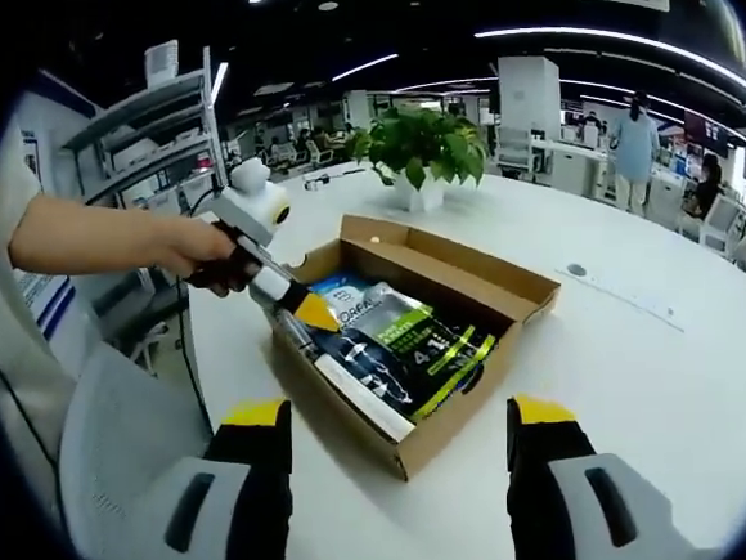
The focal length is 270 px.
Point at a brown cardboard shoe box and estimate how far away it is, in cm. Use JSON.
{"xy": [457, 274], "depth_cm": 41.0}
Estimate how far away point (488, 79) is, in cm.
445.4
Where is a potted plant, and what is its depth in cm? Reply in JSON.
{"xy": [423, 147], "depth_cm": 59.1}
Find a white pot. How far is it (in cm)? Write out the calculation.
Location: (426, 198)
Opposite edges: (397, 194), (443, 188)
Apparent size = sqrt((443 - 397)^2 + (194 - 188)^2) = 46 px
Physical size ≈ 13.1 cm
Distance = focal length * physical size / apparent size = 270 * 13.1 / 46 = 76.9 cm
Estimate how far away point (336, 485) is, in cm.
19.1
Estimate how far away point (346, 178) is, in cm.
125.2
